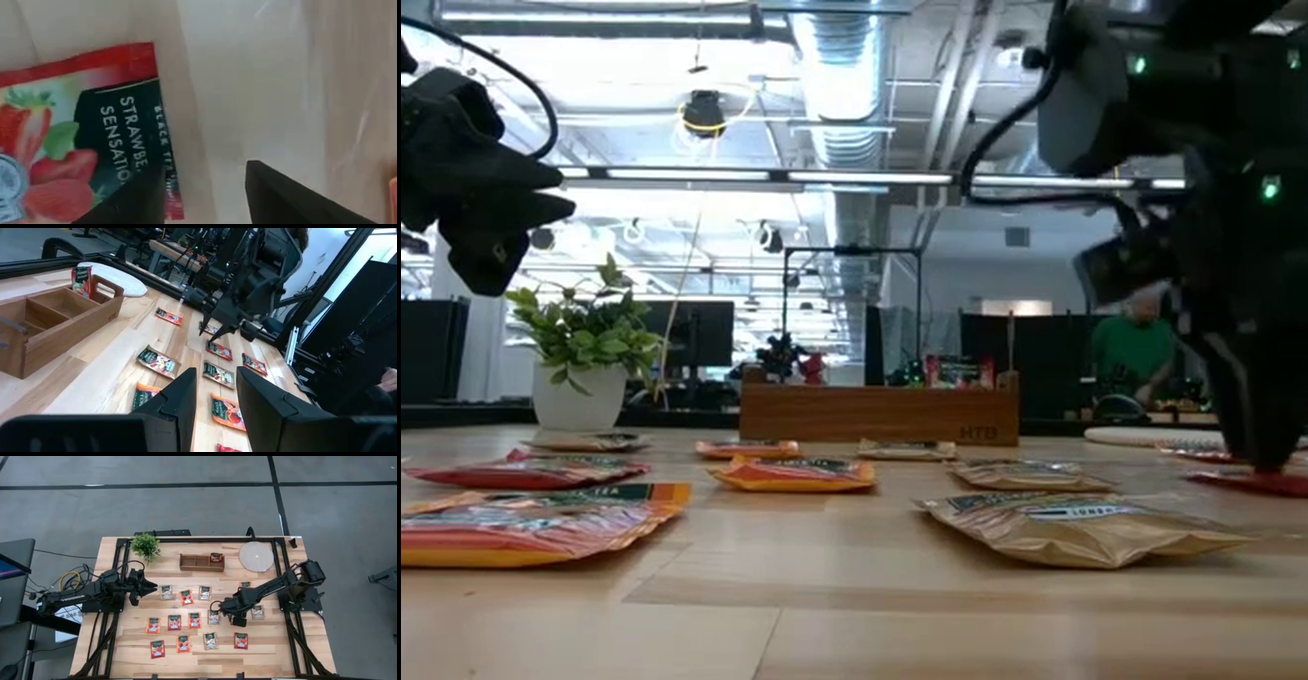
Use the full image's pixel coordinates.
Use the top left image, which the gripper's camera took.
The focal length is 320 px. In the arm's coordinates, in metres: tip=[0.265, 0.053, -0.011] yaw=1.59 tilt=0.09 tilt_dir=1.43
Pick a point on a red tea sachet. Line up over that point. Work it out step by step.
Red tea sachet: at (36, 168)
Where the gripper would land: (203, 160)
Offset right in the image ≈ -0.056 m
Offset up in the image ≈ 0.002 m
Image right, in the arm's axes = (cos(yaw), sin(yaw)) = (cos(1.59), sin(1.59)) = (-0.019, 1.000)
Image up, in the arm's axes = (-sin(yaw), cos(yaw)) = (-1.000, -0.019)
Move = offset right × image right + offset up × image up = -0.056 × (-0.019, 1.000) + 0.002 × (-1.000, -0.019) = (-0.001, -0.056) m
Goal = tip + move = (0.265, 0.053) + (-0.001, -0.056) = (0.264, -0.003) m
Distance to move = √((-0.001)² + (-0.056)²) = 0.056 m
Lined up before the move (within 0.02 m)? 0.056 ≥ 0.02, so no
